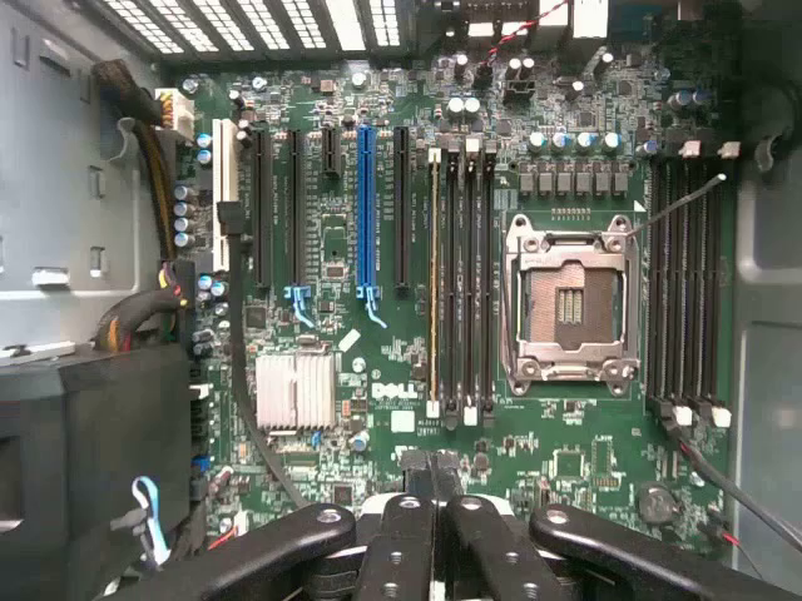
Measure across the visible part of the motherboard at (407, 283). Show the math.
Physical size ~ 30.5 cm
Edge pixels: (197, 283), (731, 283)
Size in the image = 731 - 197 = 534 px
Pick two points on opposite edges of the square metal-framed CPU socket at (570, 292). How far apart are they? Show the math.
Physical size ~ 8.4 cm
Edge pixels: (569, 380), (571, 231)
Size in the image = sqrt((571 - 569)**2 + (380 - 231)**2) = 149 px
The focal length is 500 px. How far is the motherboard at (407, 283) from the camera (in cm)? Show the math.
Depth = focal length * physical size / size in the image = 500 * 30.5 / 534 = 28.6 cm
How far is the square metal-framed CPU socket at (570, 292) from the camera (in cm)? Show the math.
Depth = focal length * physical size / size in the image = 500 * 8.4 / 149 = 28.2 cm
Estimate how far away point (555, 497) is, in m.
0.287
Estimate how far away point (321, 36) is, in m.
0.261
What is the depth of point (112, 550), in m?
0.207
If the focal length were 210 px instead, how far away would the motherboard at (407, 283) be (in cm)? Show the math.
Depth = focal length * physical size / size in the image = 210 * 30.5 / 534 = 12.0 cm
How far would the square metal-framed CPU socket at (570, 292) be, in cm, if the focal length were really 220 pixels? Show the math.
Depth = focal length * physical size / size in the image = 220 * 8.4 / 149 = 12.4 cm
